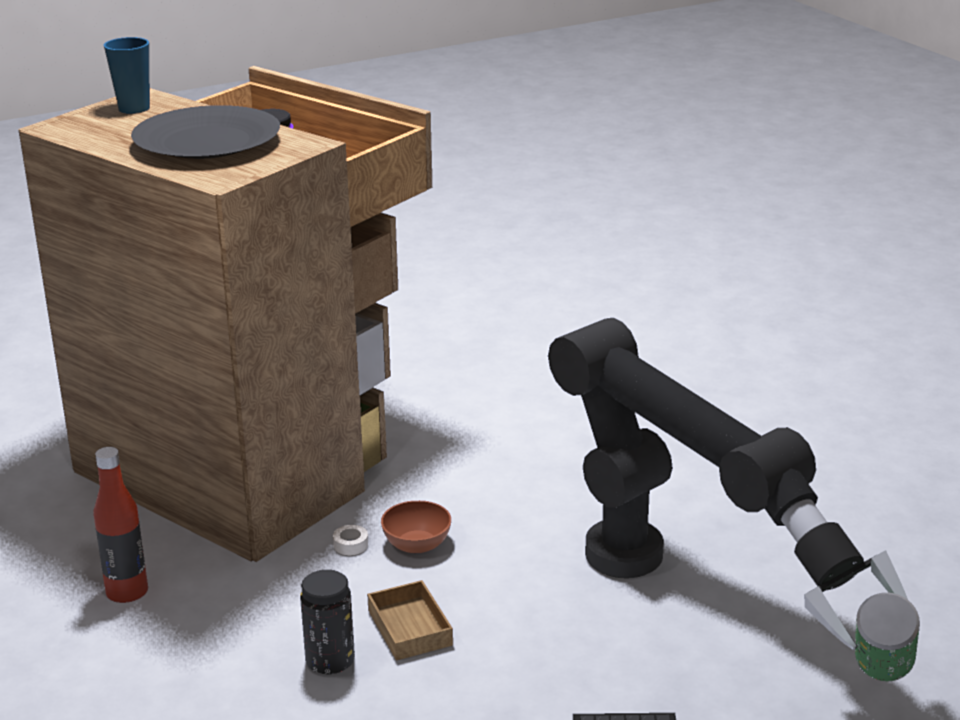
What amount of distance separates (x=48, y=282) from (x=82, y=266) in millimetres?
103

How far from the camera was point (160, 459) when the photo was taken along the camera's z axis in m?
2.314

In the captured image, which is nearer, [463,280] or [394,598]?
[394,598]

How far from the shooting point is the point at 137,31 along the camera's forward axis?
13.315ft

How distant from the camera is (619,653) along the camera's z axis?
2.074 m

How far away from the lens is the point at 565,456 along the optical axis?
2515mm

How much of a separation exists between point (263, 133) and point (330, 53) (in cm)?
225.9

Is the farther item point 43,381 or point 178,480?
point 43,381

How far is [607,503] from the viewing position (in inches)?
85.80

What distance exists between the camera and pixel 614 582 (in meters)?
2.213

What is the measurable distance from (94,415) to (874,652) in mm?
1223

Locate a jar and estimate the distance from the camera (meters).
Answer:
[327, 621], 1.994 meters

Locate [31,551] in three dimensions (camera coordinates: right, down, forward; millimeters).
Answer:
(-668, 285, 2296)

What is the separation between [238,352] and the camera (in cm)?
210.5

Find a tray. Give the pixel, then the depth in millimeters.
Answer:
(410,620), 2136 millimeters

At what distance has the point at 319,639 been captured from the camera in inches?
79.07

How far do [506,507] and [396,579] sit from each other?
244 millimetres

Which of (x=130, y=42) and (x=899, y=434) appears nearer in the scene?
(x=130, y=42)

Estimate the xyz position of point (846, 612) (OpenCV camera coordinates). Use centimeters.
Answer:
(51.0, 35.1, 214.7)
